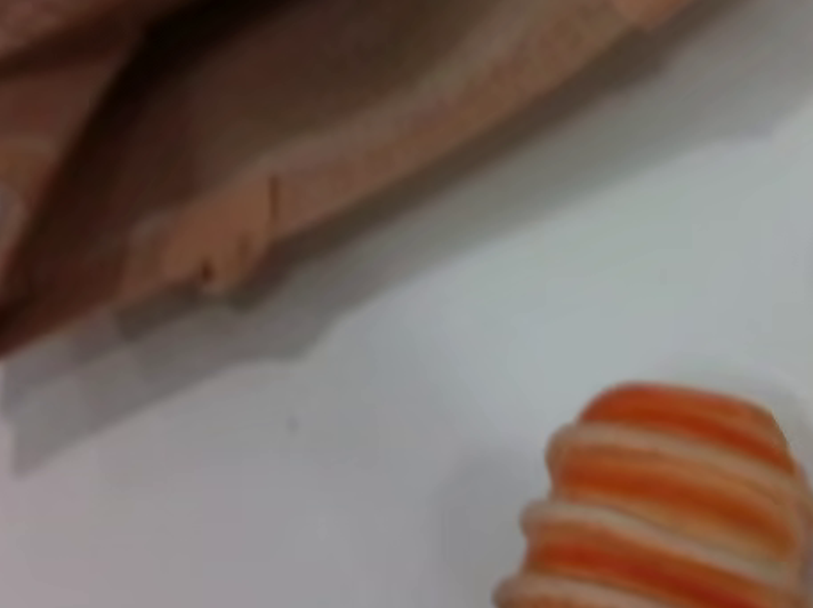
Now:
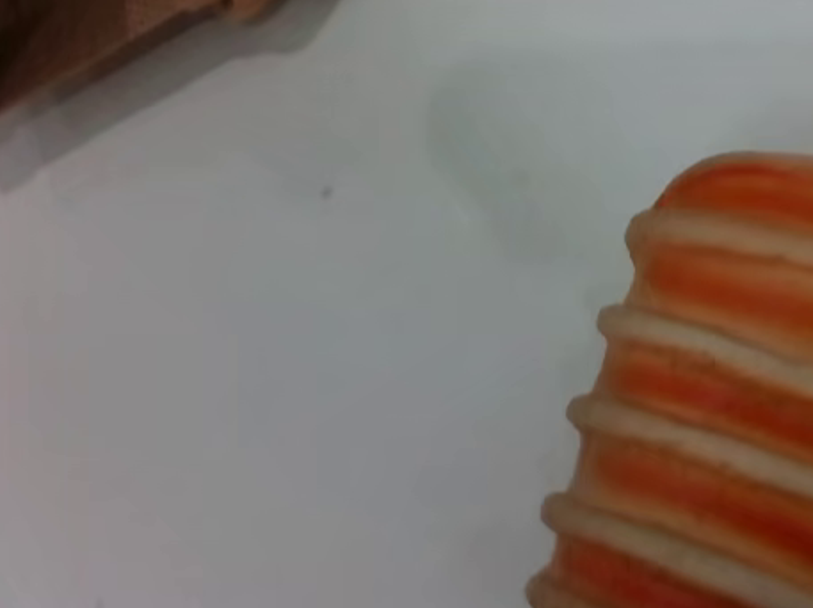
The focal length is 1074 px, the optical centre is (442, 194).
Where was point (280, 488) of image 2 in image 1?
out of view
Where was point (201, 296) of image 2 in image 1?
[155, 496]
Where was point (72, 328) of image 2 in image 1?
[37, 525]
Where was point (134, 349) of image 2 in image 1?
[89, 543]
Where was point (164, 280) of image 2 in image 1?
[125, 483]
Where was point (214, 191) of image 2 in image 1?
[178, 407]
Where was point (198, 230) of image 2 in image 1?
[160, 440]
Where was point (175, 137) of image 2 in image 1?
[151, 363]
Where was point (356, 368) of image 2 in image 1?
[281, 558]
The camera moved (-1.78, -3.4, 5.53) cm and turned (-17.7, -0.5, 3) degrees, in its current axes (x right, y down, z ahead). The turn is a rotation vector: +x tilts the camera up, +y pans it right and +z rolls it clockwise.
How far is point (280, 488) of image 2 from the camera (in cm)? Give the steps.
In image 1: out of view, so can't triangulate
Depth by eye ≈ 24.9 cm
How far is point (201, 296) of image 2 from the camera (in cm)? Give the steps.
In image 1: (155, 496)
Lens distortion: small
With the camera's turn undone = (155, 496) rotated by (17.7, 0.5, -3) degrees = (183, 170)
Parallax in y = 170 − 296 = -126 px
Pixels from centre = 170 − 194 = -24 px
Depth = (focal length × move down − pixels from centre × move ahead) ÷ parallax = (1074 × (-3.4) − (-24) × 5.53) ÷ (-126) = (-3651.6 − (-132.72)) ÷ (-126) = -3518.88 ÷ (-126) = 27.9 cm
